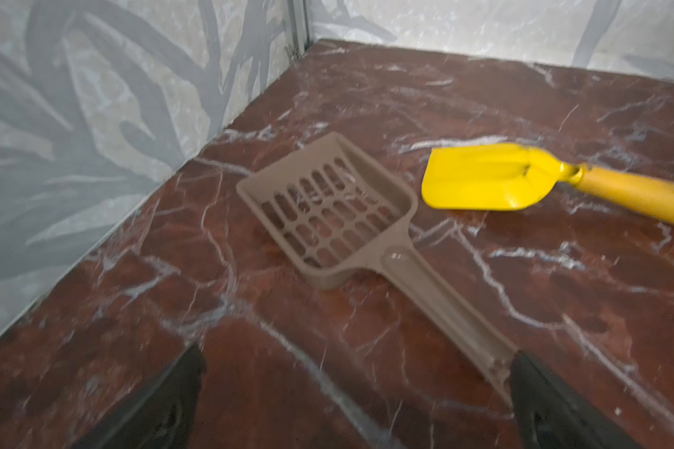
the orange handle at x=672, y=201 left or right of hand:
Right.
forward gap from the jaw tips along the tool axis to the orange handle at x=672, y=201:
4.2 in.
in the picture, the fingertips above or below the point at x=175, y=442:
Above.
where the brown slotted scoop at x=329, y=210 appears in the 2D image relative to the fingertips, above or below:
Above.
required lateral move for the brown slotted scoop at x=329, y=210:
Left.
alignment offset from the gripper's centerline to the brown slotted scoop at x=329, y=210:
Left: 0.6 in, down: 1.1 in.
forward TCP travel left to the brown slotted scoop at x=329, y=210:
5.3 in.
